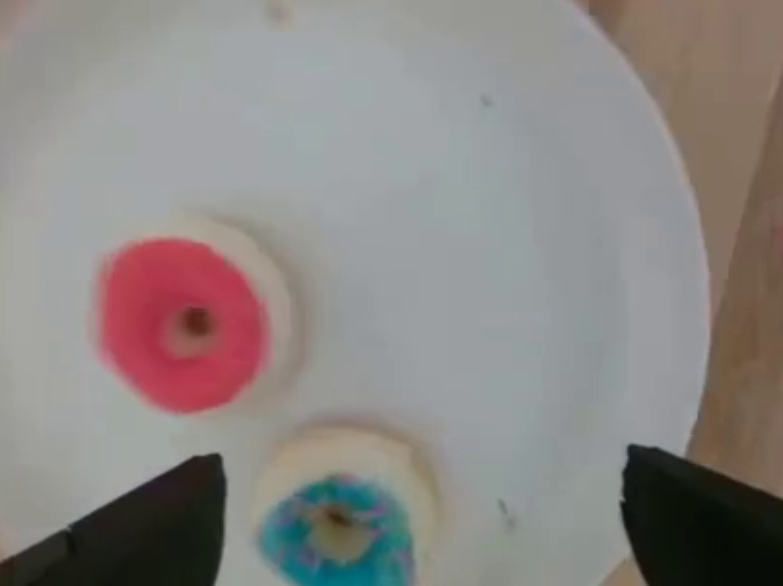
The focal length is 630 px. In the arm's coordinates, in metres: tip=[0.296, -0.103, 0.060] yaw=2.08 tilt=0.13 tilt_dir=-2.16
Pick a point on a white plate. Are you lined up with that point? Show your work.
White plate: at (587, 253)
Going straight down, the gripper lands at: (413, 377)
Gap right in the image: about 0.042 m
Gap up in the image: about 0.033 m
Image right, in the arm's axes = (cos(yaw), sin(yaw)) = (cos(2.08), sin(2.08)) = (-0.487, 0.873)
Image up, in the arm's axes = (-sin(yaw), cos(yaw)) = (-0.873, -0.487)
Move = gap right * image right + gap up * image up = 0.042 * (-0.487, 0.873) + 0.033 * (-0.873, -0.487) = (-0.049, 0.021) m
Target = tip + move = (0.296, -0.103) + (-0.049, 0.021) = (0.247, -0.082) m
Length of the move = sqrt((-0.049)^2 + 0.021^2) = 0.053 m
Lined up (within 0.02 m)? 0.053 >= 0.02, so no
